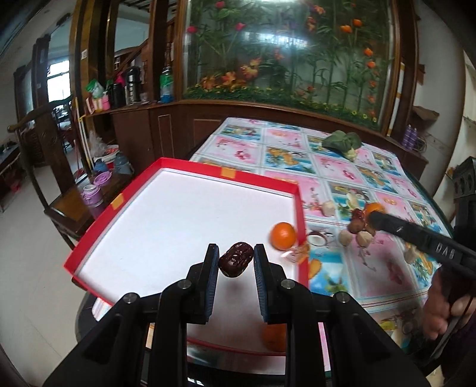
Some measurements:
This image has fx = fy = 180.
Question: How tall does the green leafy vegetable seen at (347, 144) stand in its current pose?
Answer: Approximately 0.072 metres.

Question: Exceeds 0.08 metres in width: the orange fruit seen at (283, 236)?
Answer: No.

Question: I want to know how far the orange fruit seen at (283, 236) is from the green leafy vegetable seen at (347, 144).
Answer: Approximately 0.467 metres.

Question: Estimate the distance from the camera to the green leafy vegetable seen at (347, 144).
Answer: Approximately 0.491 metres.

